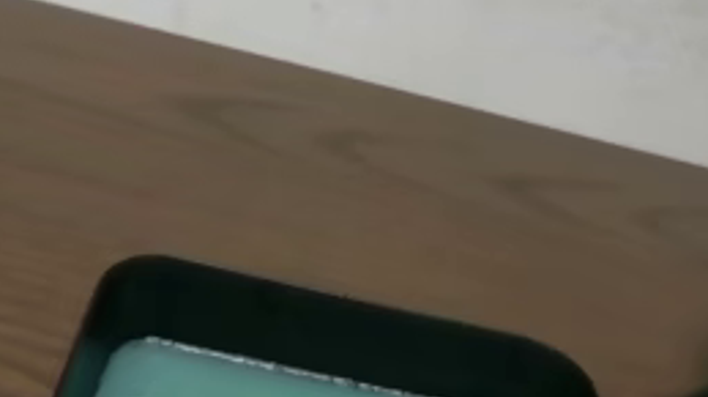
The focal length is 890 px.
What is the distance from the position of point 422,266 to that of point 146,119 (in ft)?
0.578

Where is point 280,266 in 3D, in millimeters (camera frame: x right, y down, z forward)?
(-35, 32, 412)

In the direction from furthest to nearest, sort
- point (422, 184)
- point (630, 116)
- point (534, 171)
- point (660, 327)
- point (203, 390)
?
point (630, 116) → point (534, 171) → point (422, 184) → point (660, 327) → point (203, 390)

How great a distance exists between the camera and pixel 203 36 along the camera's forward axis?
602 mm

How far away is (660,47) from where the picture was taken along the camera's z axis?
61.2 cm

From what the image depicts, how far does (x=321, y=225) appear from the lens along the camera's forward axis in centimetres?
45.1

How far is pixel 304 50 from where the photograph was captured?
607 mm

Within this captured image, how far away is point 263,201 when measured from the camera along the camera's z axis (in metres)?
0.456

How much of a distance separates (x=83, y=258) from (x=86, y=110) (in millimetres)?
131

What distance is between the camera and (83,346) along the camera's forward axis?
0.303 metres

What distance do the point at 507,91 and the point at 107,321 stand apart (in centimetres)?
38.2

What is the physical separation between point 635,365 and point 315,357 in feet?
0.563

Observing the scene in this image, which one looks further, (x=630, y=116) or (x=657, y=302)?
(x=630, y=116)

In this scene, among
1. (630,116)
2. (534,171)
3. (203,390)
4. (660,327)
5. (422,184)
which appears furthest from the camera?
(630,116)

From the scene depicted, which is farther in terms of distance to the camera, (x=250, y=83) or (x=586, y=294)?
(x=250, y=83)

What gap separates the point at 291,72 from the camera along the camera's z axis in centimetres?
59.6

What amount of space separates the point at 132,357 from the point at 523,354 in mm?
147

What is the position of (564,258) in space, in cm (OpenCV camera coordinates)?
(11.5, 3.3, 49.2)

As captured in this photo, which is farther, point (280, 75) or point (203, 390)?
point (280, 75)

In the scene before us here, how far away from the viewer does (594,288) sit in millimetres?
473

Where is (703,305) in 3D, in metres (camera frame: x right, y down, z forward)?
(0.190, 0.058, 0.491)

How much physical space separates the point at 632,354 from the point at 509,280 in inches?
2.72

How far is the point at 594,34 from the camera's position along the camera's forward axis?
606 millimetres
